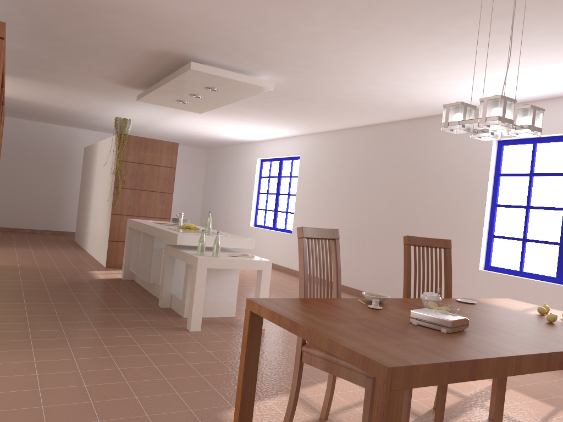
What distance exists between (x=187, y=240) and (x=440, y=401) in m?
2.86

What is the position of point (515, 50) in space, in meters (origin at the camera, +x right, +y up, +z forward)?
(1.75, 1.19, 3.63)

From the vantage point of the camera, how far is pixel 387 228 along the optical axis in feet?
21.8

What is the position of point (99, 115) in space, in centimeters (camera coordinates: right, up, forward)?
(-332, 176, 892)

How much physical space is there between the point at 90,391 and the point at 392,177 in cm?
489

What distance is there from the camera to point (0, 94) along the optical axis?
3.92 meters

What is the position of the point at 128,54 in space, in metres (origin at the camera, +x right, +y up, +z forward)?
(-1.51, 1.55, 4.80)

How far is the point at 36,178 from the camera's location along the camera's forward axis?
1090cm

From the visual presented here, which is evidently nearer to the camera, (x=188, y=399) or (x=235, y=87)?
(x=188, y=399)

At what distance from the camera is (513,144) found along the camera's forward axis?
17.0 ft

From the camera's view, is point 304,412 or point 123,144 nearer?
point 304,412

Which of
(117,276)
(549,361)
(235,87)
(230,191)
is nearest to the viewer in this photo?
(549,361)

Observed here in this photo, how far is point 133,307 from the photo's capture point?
16.0 ft

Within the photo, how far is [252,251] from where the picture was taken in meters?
10.1

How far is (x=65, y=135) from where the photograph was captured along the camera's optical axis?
1114cm

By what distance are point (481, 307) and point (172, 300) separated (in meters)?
3.33

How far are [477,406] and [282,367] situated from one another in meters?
1.32

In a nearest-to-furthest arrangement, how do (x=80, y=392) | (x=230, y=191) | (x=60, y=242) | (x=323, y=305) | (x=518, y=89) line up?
(x=323, y=305) < (x=80, y=392) < (x=518, y=89) < (x=60, y=242) < (x=230, y=191)

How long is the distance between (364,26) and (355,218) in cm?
407

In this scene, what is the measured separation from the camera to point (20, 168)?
10736mm

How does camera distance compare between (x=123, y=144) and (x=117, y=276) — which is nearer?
(x=117, y=276)

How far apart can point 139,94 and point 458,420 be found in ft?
17.3

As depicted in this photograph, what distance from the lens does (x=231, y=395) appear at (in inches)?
115
